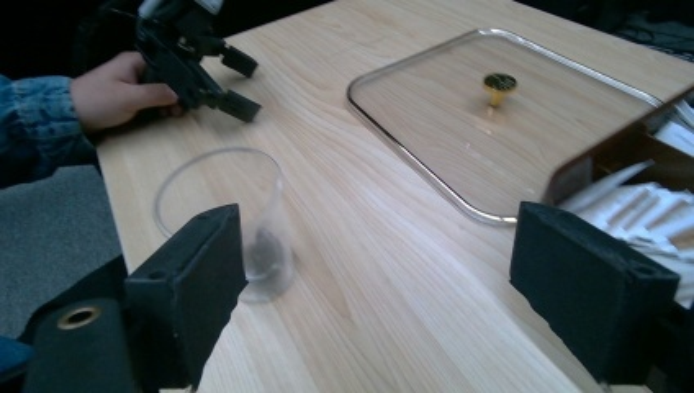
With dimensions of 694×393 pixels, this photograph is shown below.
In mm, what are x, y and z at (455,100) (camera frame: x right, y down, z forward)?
(119, -104, 385)

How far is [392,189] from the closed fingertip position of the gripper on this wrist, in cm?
20.1

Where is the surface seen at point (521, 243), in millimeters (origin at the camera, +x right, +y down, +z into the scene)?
(45, 12, 91)

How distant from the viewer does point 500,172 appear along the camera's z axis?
1.024ft

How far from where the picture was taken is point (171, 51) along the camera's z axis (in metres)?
0.33

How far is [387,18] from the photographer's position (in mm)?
536

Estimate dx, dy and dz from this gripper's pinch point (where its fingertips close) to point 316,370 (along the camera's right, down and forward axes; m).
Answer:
(-0.027, 0.101, 0.106)

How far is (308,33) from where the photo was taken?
525mm

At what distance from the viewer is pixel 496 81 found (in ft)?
1.16

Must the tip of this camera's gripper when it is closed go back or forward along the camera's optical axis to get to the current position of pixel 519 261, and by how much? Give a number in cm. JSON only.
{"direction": "back", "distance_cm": 2.0}

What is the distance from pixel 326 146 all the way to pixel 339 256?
12.8 cm

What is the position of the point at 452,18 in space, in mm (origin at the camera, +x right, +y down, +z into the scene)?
(155, -260, 518)

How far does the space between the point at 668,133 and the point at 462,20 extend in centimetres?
33.2

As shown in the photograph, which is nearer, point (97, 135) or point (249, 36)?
point (97, 135)

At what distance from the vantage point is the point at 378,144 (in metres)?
0.35

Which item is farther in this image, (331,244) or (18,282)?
(18,282)

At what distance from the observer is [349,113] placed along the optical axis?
0.39 metres

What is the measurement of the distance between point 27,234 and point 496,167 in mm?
1472

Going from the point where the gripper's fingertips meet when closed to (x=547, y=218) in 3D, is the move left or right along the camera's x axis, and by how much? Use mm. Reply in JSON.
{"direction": "right", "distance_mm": 38}

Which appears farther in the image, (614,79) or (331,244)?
(614,79)

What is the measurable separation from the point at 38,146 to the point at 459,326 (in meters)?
0.41

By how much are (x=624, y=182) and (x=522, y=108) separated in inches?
5.23

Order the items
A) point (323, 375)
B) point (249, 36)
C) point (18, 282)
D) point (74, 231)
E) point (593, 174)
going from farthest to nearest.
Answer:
point (74, 231), point (18, 282), point (249, 36), point (593, 174), point (323, 375)

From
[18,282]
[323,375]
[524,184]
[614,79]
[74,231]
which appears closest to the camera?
[323,375]

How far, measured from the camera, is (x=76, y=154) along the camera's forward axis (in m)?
0.37

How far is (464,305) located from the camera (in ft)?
0.78

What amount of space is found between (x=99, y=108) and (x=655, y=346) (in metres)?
0.43
